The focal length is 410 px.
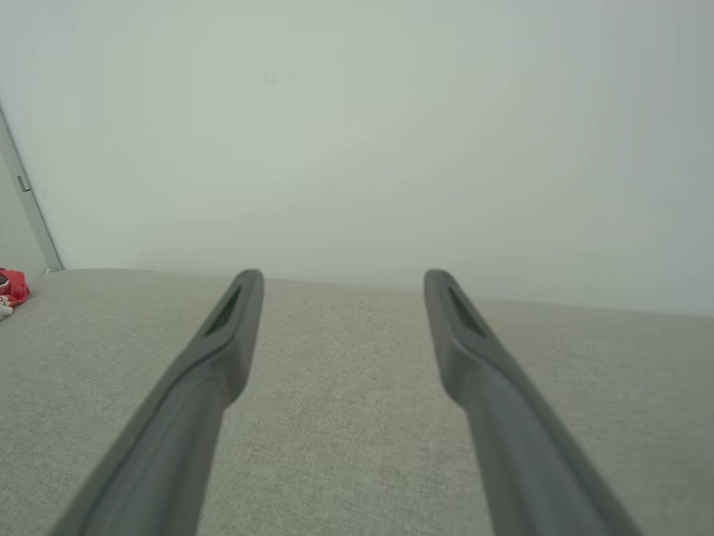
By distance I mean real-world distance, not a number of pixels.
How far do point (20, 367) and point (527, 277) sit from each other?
642 mm

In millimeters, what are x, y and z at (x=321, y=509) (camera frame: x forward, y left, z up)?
(228, 20, -137)

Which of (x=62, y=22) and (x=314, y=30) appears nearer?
(x=314, y=30)

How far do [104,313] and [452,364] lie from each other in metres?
0.488

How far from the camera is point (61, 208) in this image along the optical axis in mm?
864

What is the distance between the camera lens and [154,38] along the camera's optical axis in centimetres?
63.5

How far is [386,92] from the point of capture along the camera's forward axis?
1.868ft

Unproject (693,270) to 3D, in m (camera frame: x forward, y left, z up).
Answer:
(0.547, -0.454, -0.003)

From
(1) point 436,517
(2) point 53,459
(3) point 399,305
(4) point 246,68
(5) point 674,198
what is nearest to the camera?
(1) point 436,517

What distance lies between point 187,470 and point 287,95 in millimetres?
631

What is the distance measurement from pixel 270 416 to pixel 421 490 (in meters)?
0.117

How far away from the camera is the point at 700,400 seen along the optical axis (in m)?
0.290

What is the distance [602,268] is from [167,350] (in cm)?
57.6

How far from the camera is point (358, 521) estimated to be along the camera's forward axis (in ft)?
0.725

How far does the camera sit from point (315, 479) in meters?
0.245

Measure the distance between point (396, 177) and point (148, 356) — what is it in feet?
1.377

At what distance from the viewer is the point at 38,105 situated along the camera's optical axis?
759 mm

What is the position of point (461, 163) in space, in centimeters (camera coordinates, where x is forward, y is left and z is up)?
(58.0, -15.0, 15.1)

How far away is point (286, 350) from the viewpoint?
365mm

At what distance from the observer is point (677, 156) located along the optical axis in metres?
0.500

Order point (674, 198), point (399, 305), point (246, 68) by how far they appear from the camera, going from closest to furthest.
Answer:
point (399, 305), point (674, 198), point (246, 68)

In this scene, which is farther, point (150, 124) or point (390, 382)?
point (150, 124)

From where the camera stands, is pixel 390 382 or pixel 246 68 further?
pixel 246 68
